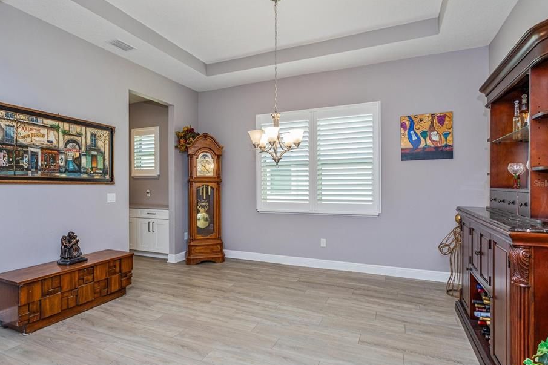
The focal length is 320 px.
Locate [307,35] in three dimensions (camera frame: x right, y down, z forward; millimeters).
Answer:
(437, -1929, 4255)

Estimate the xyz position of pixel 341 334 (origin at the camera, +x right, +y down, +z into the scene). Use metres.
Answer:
(0.59, 1.33, 2.85)

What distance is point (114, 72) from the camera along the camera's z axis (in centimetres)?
419

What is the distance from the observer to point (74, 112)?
366 centimetres

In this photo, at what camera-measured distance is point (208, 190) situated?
547 cm

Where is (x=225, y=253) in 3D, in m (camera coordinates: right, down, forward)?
(-0.87, 1.26, 5.69)

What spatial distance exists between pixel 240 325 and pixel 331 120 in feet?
10.5

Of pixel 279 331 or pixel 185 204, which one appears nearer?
pixel 279 331

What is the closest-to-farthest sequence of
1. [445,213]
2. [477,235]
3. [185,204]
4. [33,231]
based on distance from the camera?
[477,235]
[33,231]
[445,213]
[185,204]

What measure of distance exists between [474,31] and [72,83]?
4.63m

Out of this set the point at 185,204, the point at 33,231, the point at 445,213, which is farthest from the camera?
the point at 185,204

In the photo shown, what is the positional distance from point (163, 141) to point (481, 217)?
503 centimetres

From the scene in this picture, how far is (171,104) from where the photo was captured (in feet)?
17.3

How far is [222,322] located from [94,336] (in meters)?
1.12

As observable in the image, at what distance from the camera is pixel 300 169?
5.14 m

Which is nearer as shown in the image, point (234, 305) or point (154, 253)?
point (234, 305)

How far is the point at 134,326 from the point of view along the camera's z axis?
293 centimetres

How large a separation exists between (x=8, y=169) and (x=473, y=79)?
5371 mm

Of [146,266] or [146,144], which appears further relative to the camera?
[146,144]

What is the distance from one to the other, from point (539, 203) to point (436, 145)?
2.34 m

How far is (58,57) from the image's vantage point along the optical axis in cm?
348

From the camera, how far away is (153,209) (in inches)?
219

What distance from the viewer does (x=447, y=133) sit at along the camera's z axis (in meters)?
4.32
